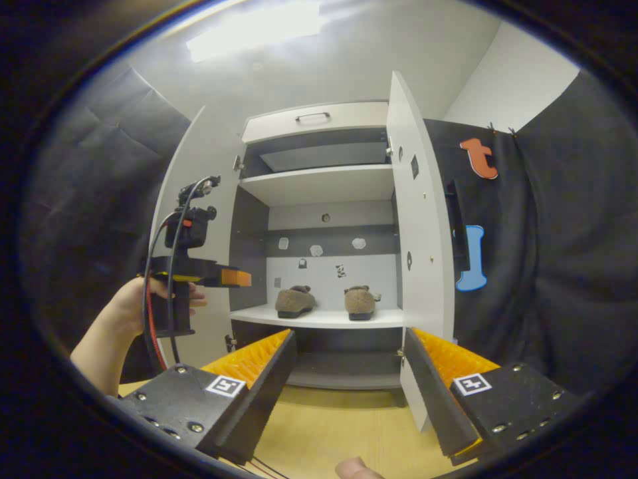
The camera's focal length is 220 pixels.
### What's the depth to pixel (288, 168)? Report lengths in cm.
88

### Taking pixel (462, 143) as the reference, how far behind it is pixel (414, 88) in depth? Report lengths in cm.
71

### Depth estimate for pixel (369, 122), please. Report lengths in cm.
58

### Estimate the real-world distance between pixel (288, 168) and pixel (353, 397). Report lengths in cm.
101

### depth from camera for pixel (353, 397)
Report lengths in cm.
48

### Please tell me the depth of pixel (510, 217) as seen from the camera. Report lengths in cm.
71

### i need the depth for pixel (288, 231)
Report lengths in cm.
85

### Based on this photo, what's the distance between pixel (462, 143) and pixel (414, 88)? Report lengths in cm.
144

